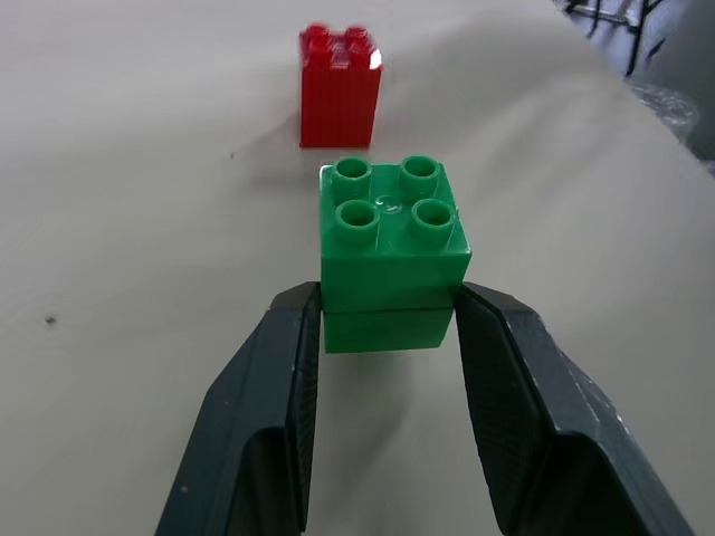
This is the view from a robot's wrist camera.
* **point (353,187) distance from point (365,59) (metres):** 0.10
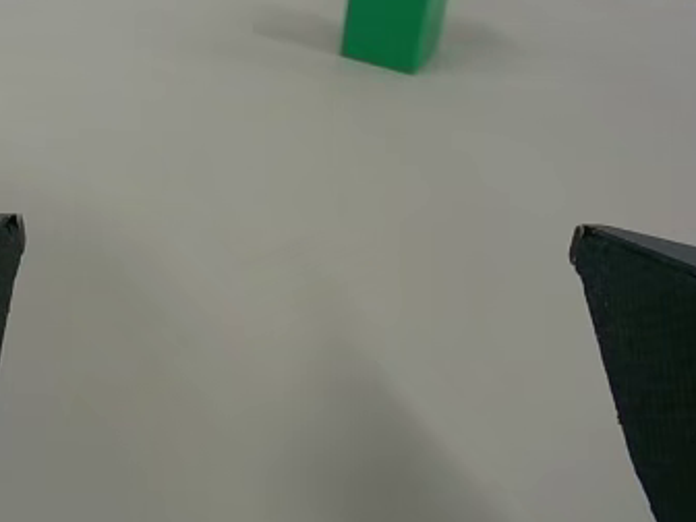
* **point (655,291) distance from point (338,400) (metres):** 0.08
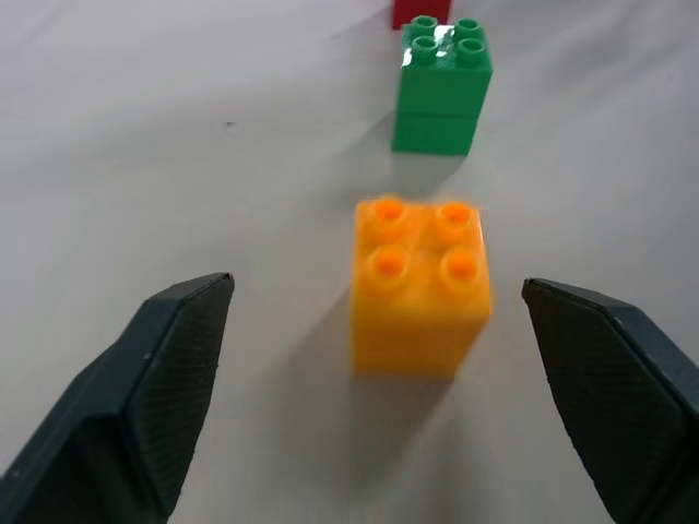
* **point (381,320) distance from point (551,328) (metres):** 0.04
